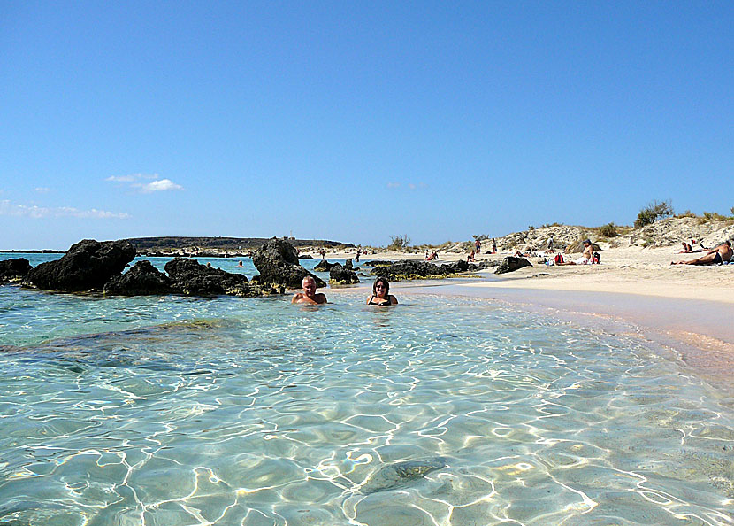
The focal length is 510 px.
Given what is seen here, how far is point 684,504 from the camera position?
2938 mm

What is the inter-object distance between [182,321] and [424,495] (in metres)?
9.12

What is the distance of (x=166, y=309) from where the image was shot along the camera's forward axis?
44.8 ft

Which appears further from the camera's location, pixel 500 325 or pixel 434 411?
pixel 500 325

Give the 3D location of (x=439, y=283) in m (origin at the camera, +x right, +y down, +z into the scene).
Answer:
(3.29, 0.95, 23.34)

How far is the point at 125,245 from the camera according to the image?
64.0ft

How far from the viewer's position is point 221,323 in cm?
1085

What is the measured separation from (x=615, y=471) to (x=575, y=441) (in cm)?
56

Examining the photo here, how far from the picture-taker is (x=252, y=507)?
305cm

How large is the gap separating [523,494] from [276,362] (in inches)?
177

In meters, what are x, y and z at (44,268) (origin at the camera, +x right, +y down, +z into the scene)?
(-11.87, 0.21, 18.86)

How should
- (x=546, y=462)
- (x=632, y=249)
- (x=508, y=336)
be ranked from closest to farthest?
(x=546, y=462) → (x=508, y=336) → (x=632, y=249)

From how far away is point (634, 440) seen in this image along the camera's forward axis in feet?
13.0

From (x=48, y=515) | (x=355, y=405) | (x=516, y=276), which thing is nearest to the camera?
(x=48, y=515)

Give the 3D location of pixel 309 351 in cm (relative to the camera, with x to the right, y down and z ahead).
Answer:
(-89, 136, 789)

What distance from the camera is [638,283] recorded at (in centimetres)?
1770

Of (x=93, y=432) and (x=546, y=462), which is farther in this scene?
(x=93, y=432)

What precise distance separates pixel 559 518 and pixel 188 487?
2267mm

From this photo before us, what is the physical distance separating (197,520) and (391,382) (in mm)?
3269

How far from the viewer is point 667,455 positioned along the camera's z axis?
12.0ft

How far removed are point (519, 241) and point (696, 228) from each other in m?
20.9

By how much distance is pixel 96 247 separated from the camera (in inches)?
735

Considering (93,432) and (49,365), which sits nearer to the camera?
(93,432)
